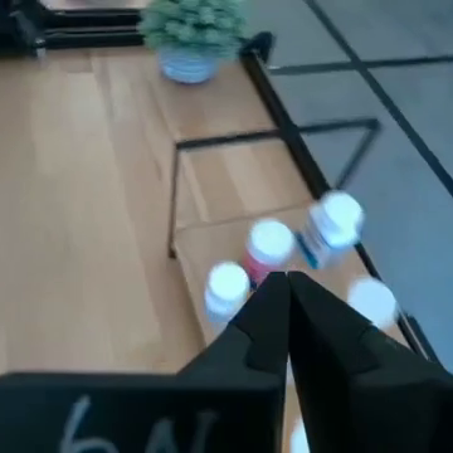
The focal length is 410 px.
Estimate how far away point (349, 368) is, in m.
0.060
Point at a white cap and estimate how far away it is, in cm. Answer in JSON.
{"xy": [370, 297], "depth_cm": 43.1}
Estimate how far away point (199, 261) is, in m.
0.417
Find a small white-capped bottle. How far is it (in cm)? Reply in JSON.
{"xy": [331, 230], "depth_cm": 37.9}
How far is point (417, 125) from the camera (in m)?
2.128
